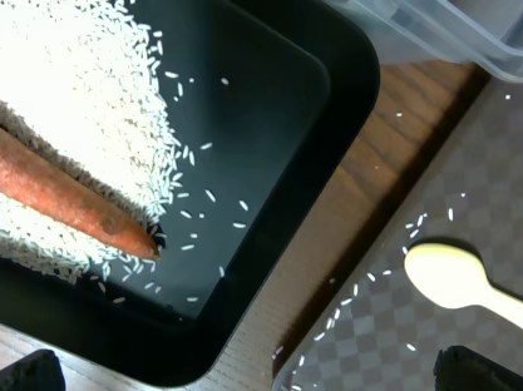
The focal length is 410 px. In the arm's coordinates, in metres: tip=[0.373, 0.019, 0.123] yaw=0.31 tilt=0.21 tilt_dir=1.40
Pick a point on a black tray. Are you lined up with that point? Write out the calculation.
Black tray: at (262, 245)
Spot straight below the gripper: (220, 225)
Offset right in the image: about 0.021 m
Offset up in the image: about -0.007 m
Image right, in the arm's axes = (cos(yaw), sin(yaw)) = (cos(0.31), sin(0.31)) = (0.952, 0.305)
Image up, in the arm's axes = (-sin(yaw), cos(yaw)) = (-0.305, 0.952)
Move = offset right * image right + offset up * image up = 0.021 * (0.952, 0.305) + (-0.007) * (-0.305, 0.952) = (0.022, 0.000) m
New position = tip + move = (0.373, 0.019) + (0.022, 0.000) = (0.395, 0.019) m
Length of the move = sqrt(0.022^2 + 0.000^2) = 0.022 m
Lined up (within 0.02 m)? 0.022 >= 0.02, so no
